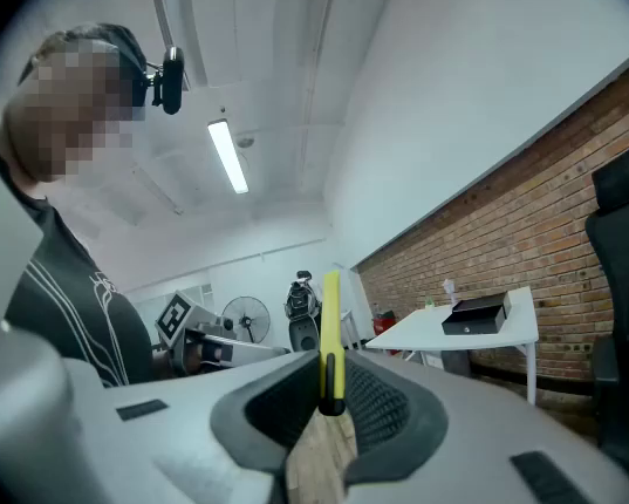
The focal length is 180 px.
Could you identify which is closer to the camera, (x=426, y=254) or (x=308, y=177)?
(x=426, y=254)

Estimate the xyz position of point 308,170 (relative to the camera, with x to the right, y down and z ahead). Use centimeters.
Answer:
(-11.1, -128.7, 267.6)

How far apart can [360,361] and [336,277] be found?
69 mm

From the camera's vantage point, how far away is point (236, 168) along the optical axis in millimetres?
1938

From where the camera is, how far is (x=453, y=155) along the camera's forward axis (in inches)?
31.41

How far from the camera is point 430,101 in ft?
2.637

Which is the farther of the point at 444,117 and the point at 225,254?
the point at 225,254

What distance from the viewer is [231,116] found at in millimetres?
1585

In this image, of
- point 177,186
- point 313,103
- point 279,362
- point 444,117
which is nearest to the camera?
point 279,362

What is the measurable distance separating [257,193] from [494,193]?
3086 millimetres

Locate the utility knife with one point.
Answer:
[330,336]

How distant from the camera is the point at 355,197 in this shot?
214.6cm

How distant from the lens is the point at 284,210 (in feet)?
10.195

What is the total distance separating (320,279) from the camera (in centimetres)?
287.4

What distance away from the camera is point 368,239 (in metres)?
2.090

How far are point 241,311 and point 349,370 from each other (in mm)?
2667

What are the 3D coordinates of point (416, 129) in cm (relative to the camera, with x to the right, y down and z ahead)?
(70.6, -89.6, 100.0)

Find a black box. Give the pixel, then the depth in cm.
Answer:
(476,313), 53.2 cm

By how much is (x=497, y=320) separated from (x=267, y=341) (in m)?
2.723
